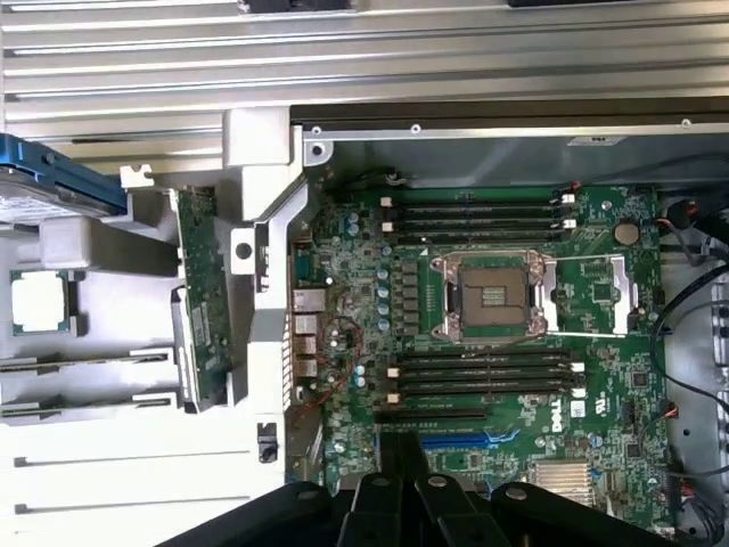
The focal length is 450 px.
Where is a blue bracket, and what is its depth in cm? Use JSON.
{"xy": [51, 170], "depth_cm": 26.8}
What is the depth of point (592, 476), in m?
0.365
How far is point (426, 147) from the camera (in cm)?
27.2
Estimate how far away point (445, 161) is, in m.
0.302
